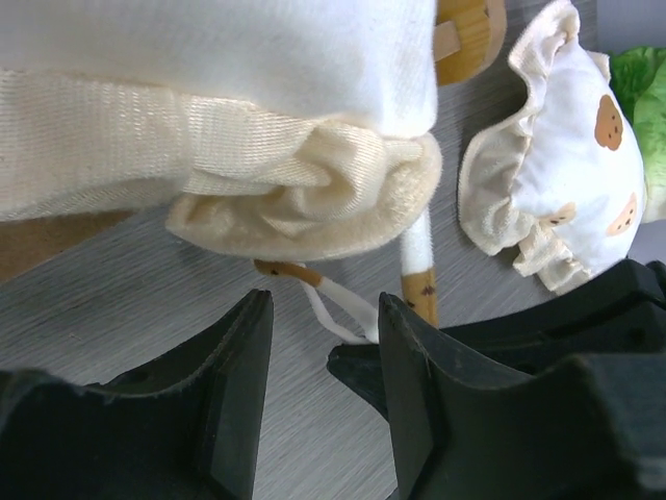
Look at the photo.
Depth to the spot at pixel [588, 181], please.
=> roughly 28.6 centimetres
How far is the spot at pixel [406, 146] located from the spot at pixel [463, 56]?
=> roughly 5.2 centimetres
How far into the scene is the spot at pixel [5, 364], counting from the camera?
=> roughly 15.1 centimetres
